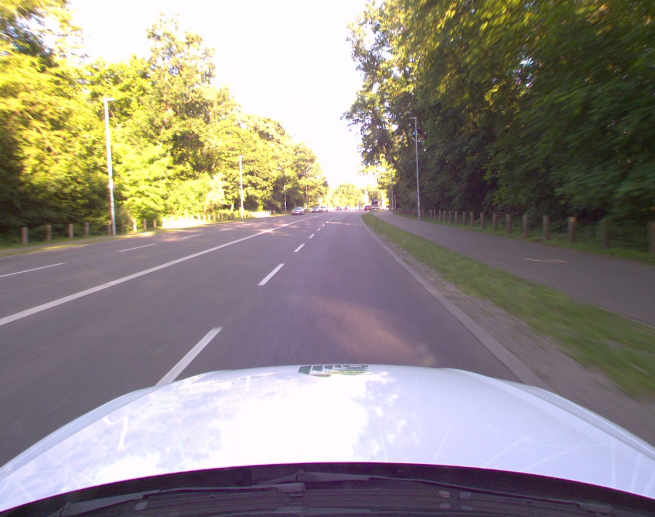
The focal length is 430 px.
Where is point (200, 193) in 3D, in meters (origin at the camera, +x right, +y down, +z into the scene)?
(-13.43, -6.89, 44.74)

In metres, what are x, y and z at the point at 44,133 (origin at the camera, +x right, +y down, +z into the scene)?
(-14.55, -6.39, 21.32)

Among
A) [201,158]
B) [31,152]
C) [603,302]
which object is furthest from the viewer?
[201,158]

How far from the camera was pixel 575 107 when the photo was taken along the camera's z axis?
31.8ft

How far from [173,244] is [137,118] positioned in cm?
3497

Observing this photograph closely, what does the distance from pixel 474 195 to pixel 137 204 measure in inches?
963

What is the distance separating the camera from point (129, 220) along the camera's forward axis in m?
31.9

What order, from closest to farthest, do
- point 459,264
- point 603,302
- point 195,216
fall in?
1. point 603,302
2. point 459,264
3. point 195,216

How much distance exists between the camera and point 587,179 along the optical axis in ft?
33.2

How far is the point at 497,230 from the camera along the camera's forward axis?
19538 mm

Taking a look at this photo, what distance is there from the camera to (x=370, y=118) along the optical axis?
66.8 metres

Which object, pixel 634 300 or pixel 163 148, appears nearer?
pixel 634 300

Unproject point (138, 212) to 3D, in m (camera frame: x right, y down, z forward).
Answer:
(-15.77, -3.93, 35.35)

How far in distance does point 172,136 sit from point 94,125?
1553cm

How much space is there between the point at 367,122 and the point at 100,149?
4588cm

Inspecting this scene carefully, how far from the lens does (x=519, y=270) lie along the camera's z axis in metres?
9.45

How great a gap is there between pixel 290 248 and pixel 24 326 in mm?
10637

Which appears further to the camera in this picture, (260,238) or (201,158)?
(201,158)

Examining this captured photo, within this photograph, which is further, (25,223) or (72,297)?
(25,223)

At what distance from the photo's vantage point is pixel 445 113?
24797 millimetres

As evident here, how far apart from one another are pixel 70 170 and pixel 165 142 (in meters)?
20.8

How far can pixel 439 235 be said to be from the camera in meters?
19.9

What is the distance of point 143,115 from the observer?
127 feet
